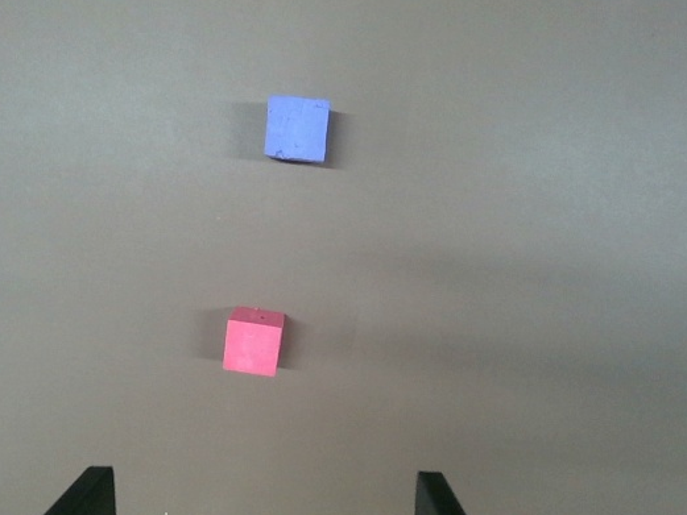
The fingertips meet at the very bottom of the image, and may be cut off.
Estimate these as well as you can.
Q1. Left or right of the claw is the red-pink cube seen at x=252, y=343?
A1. Left, as far as I can tell.

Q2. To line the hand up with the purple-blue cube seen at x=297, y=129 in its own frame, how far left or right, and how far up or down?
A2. The gripper should go 0.9 cm to the right and 20.9 cm up.

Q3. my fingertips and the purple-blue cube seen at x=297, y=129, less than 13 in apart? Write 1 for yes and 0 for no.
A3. 0

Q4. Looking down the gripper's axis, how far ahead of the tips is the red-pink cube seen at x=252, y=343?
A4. 40.5 cm or so.

